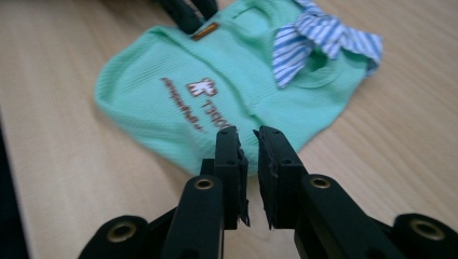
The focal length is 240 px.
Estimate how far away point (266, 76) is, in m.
0.214
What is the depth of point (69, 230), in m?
0.138
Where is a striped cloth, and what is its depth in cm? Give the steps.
Location: (319, 30)
Endpoints: (275, 46), (367, 32)
Size in pixels = sqrt((367 - 275)**2 + (46 - 32)**2) = 93 px
True size ~ 8.4 cm
Distance = focal length * true size / size in pixels = 240 * 8.4 / 93 = 21.7 cm
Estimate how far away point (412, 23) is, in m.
0.294
